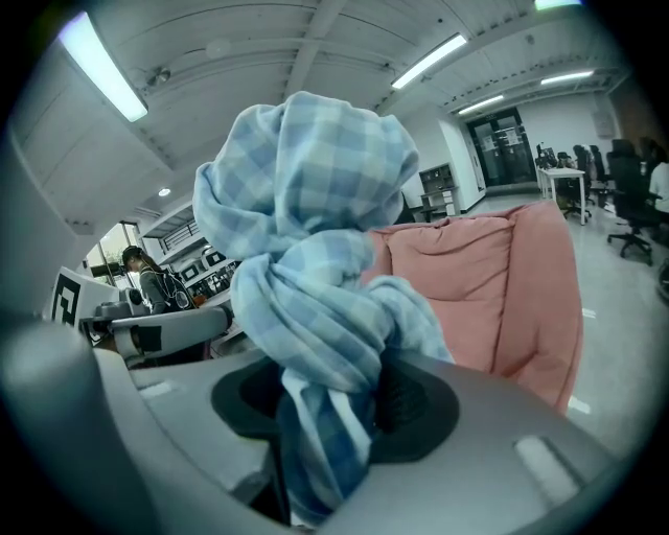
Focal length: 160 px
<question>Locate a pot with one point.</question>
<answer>pot not found</answer>
